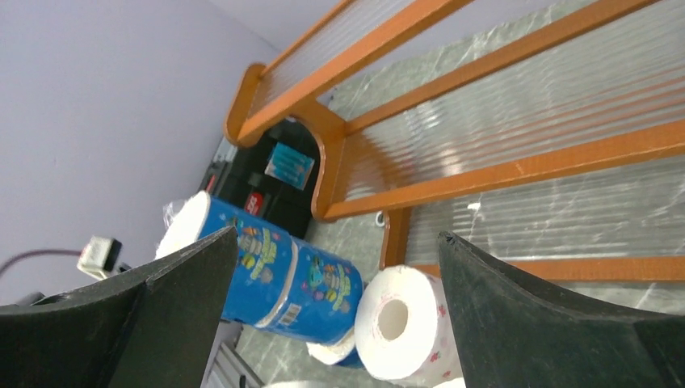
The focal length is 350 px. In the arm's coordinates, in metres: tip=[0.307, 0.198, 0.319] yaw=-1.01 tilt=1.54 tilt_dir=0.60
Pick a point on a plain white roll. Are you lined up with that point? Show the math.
Plain white roll: at (403, 325)
Spot straight below the gripper: (589, 353)
Error right in the picture ~ -0.129 m
Error up in the picture ~ 0.031 m
Picture right, in the arm's axes = (cos(yaw), sin(yaw)) = (cos(-1.01), sin(-1.01)) = (0.532, -0.847)
Picture up, in the arm's axes = (-sin(yaw), cos(yaw)) = (0.847, 0.532)
Move = error right * picture right + error up * picture up = -0.129 * (0.532, -0.847) + 0.031 * (0.847, 0.532) = (-0.042, 0.126) m
New position = tip + move = (0.307, 0.198) + (-0.042, 0.126) = (0.265, 0.324) m
Distance to move = sqrt((-0.042)**2 + 0.126**2) = 0.133 m
Lined up (within 0.02 m)? 0.133 >= 0.02, so no
